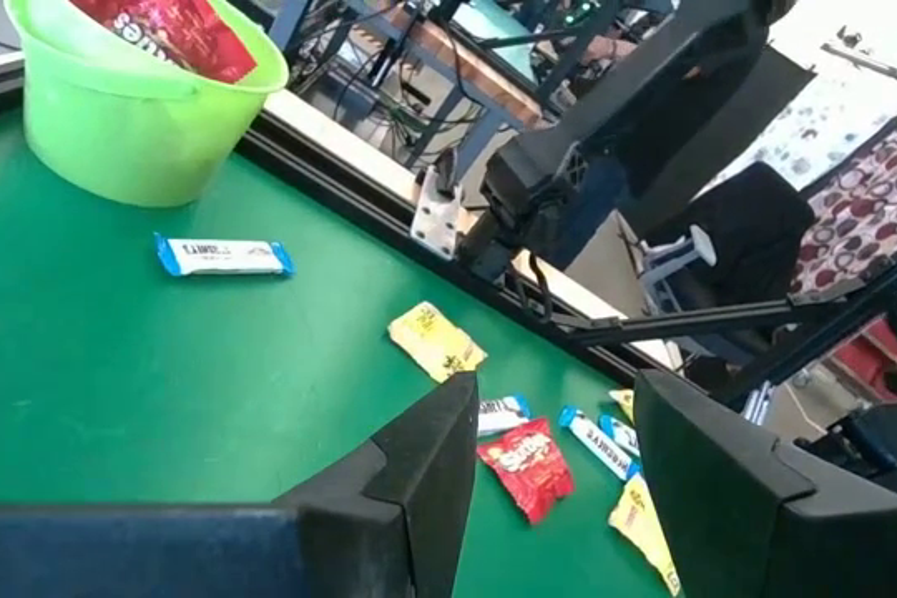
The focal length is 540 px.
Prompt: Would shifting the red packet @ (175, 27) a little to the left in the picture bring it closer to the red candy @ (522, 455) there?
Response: No.

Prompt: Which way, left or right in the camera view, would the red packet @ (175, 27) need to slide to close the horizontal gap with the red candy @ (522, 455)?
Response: Right.

